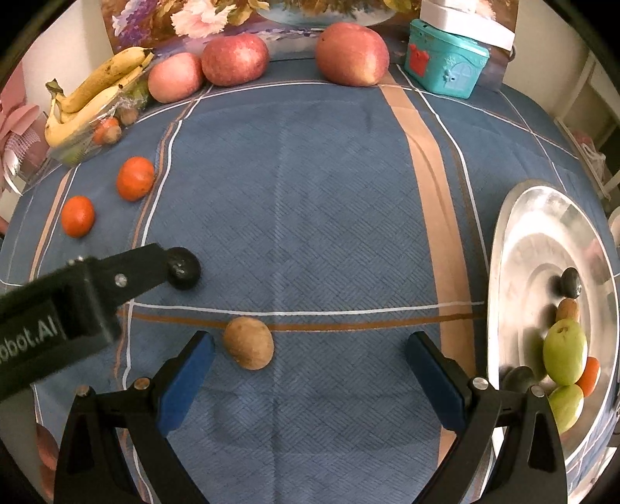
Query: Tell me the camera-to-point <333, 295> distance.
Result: 122 mm
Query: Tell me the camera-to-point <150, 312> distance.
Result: 122 mm
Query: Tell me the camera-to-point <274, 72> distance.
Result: 204 mm
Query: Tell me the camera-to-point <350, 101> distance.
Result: 169 mm
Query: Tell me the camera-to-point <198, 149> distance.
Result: 161 mm
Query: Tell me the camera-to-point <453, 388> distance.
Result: 63 mm
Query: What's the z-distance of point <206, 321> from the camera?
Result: 120 mm
